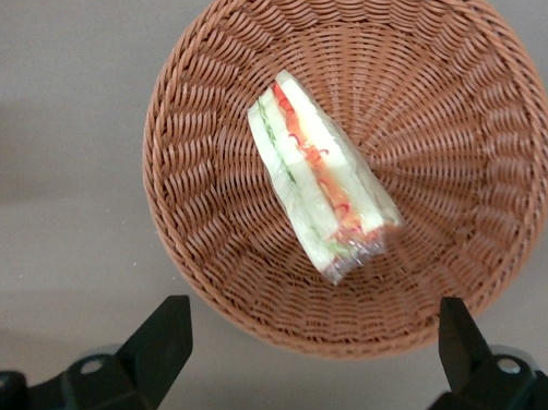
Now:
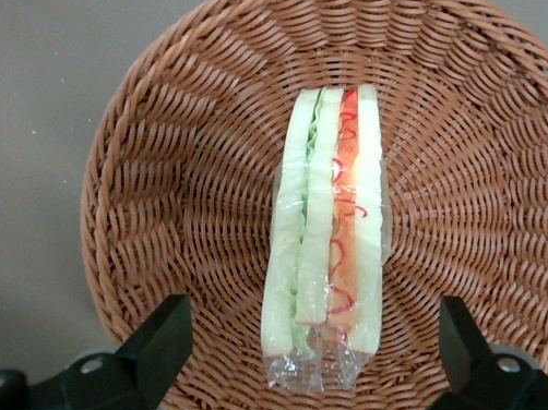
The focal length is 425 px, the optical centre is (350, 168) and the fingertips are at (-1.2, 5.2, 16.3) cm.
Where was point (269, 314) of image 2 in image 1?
[307, 249]
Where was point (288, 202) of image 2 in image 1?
[279, 182]
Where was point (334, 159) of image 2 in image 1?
[290, 135]
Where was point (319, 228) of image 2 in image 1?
[307, 181]
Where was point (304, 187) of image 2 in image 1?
[283, 166]
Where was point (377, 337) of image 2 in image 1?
[377, 215]
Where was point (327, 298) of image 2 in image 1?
[334, 215]
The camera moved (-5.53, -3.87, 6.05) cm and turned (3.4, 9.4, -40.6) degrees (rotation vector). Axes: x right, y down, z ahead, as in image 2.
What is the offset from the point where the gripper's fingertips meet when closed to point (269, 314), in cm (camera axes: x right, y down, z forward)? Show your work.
In image 1: (307, 249)
Lens distortion: small
With the camera's turn undone = (307, 249) rotated by (-3.4, -9.4, 40.6) degrees = (186, 202)
Disparity in y = 202 - 314 = -112 px
Pixels from centre = 202 - 168 = 34 px
Depth = (focal length * move down - pixels from centre * move ahead) / disparity = (425 * (-3.87) - 34 * 6.05) / (-112) = (-1644.75 - 205.7) / (-112) = -1850.45 / (-112) = 16.5 cm
Right of the camera = (x - centre x) * depth / focal length = (269 - 350) * 16.5 / 425 = -3.1 cm
Down from the camera = (y - centre y) * depth / focal length = (314 - 168) * 16.5 / 425 = 5.7 cm
Offset = (right, down, depth) - fingertips = (-3.1, 5.7, 16.5) - (-1.2, 5.2, 16.3) = (-1.9, 0.5, 0.2) cm
Would closing now pinch that exact spot? yes
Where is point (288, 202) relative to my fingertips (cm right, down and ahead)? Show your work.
In image 1: (279, 182)
Lens distortion: small
With the camera's turn undone = (279, 182) rotated by (-3.4, -9.4, 40.6) degrees = (210, 130)
Disparity in x = 210 - 288 = -78 px
Pixels from centre = 210 - 350 = -140 px
Depth = (focal length * move right - pixels from centre * move ahead) / disparity = (425 * (-5.53) - (-140) * 6.05) / (-78) = (-2350.25 - (-847)) / (-78) = -1503.25 / (-78) = 19.3 cm
Right of the camera = (x - centre x) * depth / focal length = (288 - 350) * 19.3 / 425 = -2.8 cm
Down from the camera = (y - centre y) * depth / focal length = (202 - 168) * 19.3 / 425 = 1.5 cm
Offset = (right, down, depth) - fingertips = (-2.8, 1.5, 19.3) - (-1.2, 5.2, 16.3) = (-1.6, -3.7, 3.0) cm
Would closing now pinch that exact spot? no
